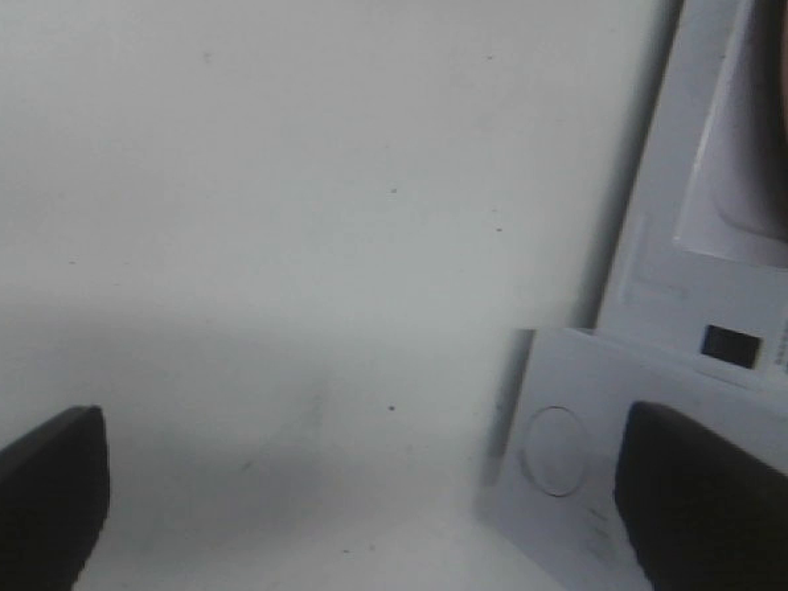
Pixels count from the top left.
**Should someone push the round button near (554, 452) leftward, as the camera sees it, to bring it within the gripper's reach?**
Yes.

**If the camera rolled a half turn around its lens axis, which side of the image would the microwave near (643, 485) be on, right or left?**
Left.

